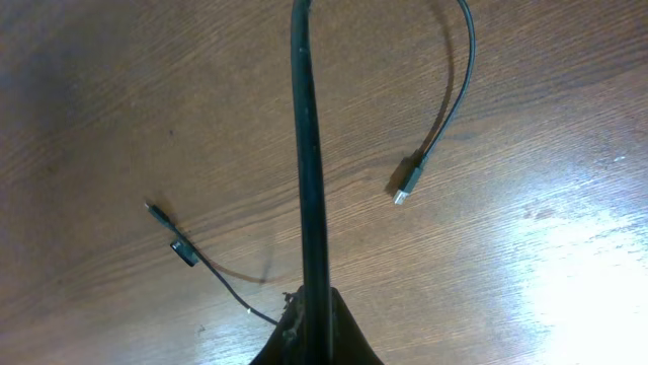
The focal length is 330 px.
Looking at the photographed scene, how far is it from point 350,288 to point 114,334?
326 millimetres

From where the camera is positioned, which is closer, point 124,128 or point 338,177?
point 338,177

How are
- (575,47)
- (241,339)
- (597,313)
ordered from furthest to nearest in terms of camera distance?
(241,339) > (597,313) > (575,47)

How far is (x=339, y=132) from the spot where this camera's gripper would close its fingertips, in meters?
0.228

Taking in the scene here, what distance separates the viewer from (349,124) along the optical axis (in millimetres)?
303

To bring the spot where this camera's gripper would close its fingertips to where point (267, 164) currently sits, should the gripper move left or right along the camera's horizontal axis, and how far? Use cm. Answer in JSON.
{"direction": "left", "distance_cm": 5.3}

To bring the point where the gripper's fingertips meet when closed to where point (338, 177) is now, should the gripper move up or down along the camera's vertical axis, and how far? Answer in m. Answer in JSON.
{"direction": "up", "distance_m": 0.038}

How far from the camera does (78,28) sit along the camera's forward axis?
341mm

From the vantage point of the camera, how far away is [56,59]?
1.162 feet

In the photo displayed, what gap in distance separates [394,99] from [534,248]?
7.22 inches

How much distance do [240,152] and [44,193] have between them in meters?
0.271

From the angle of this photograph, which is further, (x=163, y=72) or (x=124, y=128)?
(x=124, y=128)

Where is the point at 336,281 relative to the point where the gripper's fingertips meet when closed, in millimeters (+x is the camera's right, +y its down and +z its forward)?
(16, 68, 246)

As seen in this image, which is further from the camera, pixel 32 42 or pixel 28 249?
pixel 28 249

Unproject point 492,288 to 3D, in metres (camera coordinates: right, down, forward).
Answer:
(0.162, 0.101, 0.309)

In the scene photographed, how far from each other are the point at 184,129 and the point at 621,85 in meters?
0.385

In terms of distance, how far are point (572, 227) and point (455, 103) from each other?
0.148 metres

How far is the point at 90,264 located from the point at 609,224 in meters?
0.554

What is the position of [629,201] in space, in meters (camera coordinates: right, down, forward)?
(0.255, 0.016, 0.269)

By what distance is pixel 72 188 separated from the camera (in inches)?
15.29

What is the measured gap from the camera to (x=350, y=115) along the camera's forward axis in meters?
0.301

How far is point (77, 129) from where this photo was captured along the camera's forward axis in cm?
36.9

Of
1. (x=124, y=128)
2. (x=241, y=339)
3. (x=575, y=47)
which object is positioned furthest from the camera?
(x=241, y=339)

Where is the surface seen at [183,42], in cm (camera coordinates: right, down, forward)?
(-13.4, -13.6, 31.9)

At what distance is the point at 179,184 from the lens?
35.5 centimetres

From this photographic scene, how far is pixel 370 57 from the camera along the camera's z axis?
0.941ft

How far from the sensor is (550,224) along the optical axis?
0.937 feet
